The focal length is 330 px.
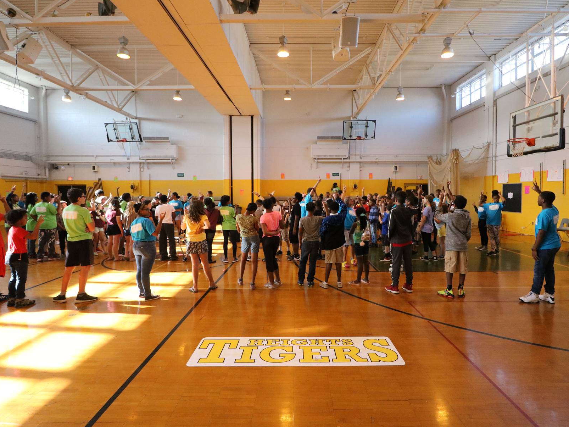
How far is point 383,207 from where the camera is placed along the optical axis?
8.76m

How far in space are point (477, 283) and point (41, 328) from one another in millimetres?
6852

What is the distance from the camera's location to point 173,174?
1739cm

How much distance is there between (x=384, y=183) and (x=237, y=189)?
25.0 feet

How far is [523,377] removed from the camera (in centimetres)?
299

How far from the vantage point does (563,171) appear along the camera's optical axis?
9982mm

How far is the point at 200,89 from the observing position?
1065 centimetres

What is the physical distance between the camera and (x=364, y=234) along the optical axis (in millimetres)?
5487

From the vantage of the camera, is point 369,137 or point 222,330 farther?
point 369,137

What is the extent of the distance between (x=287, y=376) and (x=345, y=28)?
609cm

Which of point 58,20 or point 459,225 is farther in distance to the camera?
point 58,20

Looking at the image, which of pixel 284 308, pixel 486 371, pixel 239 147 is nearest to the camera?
pixel 486 371

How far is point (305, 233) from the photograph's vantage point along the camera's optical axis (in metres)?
5.66

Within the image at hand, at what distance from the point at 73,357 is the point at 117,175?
52.3 feet

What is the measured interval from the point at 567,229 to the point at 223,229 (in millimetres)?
8782

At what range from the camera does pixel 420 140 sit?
1695cm

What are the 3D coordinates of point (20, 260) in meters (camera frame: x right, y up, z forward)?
(-3.92, -0.70, 5.06)

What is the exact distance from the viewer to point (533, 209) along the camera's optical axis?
1128 cm

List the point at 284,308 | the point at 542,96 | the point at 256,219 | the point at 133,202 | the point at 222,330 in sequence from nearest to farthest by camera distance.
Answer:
the point at 222,330 → the point at 284,308 → the point at 256,219 → the point at 133,202 → the point at 542,96

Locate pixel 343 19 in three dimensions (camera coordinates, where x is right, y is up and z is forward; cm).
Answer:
(113, 371, 621)

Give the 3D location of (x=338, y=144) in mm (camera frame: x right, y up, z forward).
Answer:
(2766, 3564, 16762)

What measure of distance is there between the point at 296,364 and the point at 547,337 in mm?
2995
